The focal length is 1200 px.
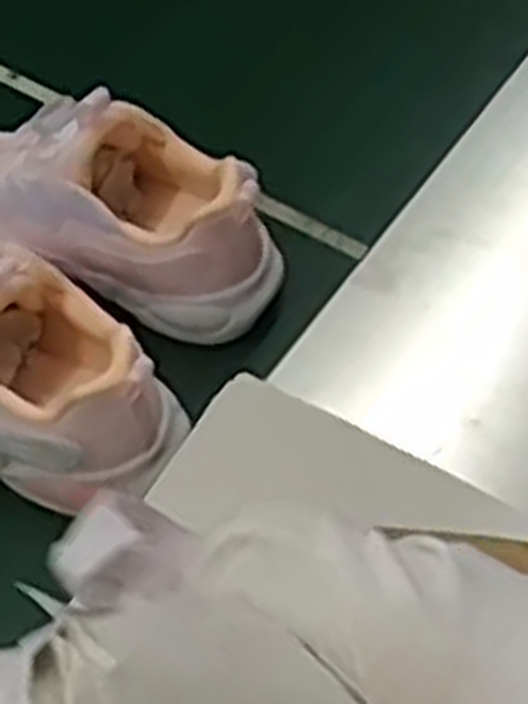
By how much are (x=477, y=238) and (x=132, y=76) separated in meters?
0.626

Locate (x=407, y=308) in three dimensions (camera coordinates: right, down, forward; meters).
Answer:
(0.072, -0.022, 0.604)

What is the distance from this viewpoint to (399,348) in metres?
0.592

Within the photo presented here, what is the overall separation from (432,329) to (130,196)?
0.174m

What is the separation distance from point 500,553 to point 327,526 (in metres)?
0.171

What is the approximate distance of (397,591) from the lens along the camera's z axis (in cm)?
27.1

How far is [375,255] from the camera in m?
0.630

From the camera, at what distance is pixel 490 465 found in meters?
0.555

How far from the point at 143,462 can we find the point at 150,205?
0.157 m

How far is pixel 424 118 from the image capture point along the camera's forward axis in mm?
730

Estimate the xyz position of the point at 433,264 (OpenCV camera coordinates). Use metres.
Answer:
(0.088, -0.045, 0.618)

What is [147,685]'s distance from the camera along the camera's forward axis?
0.761 feet

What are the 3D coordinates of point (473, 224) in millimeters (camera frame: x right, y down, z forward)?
(111, -67, 630)

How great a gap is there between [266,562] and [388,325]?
32.5cm

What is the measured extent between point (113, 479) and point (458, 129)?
0.297 meters

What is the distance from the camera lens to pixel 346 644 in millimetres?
265

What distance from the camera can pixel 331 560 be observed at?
282mm

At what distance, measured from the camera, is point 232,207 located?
0.570 metres
